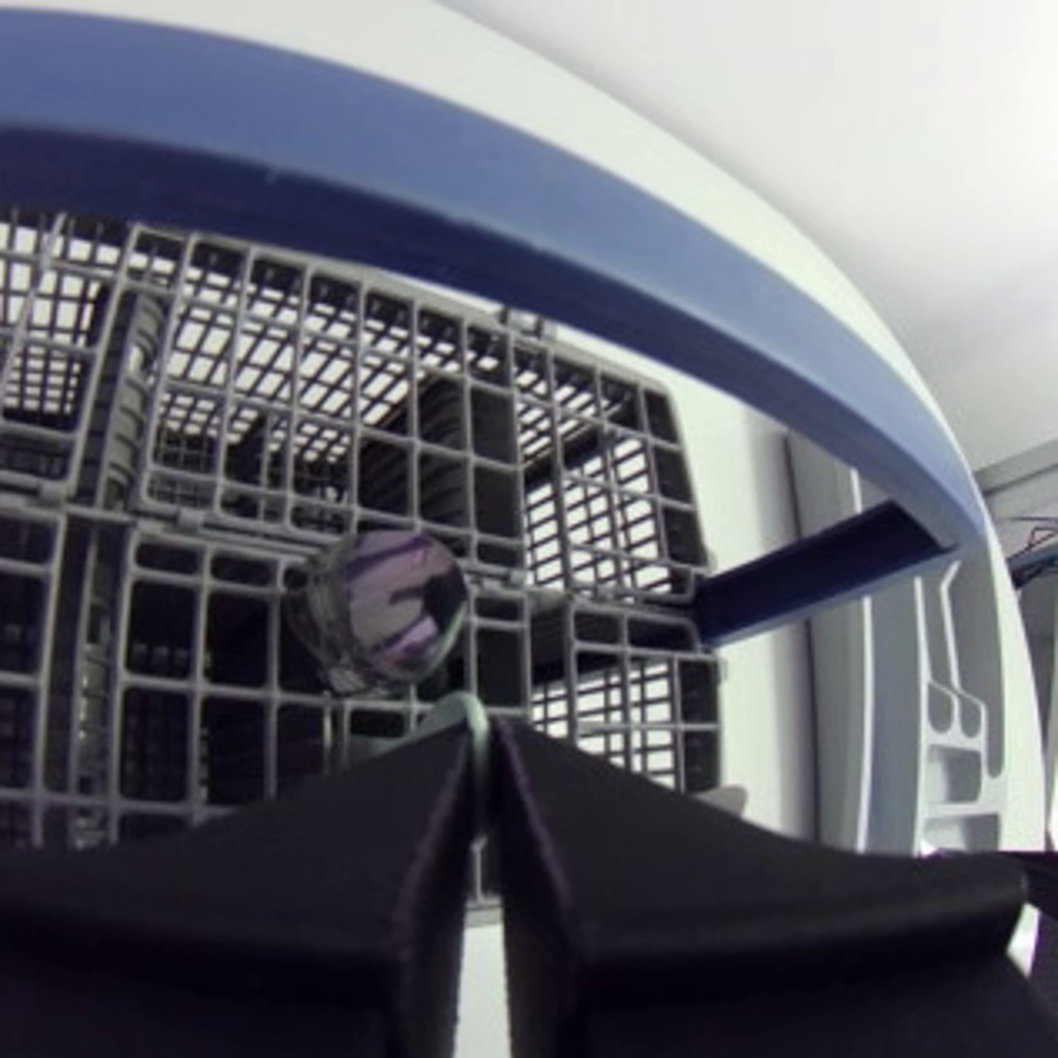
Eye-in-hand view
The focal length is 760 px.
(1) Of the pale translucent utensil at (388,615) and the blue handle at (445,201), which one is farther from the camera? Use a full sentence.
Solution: Given the blue handle at (445,201) and the pale translucent utensil at (388,615), the farther one from the lens is the pale translucent utensil.
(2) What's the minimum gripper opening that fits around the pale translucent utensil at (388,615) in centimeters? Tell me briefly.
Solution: In reality, the pale translucent utensil at (388,615) is 3.0cm wide.
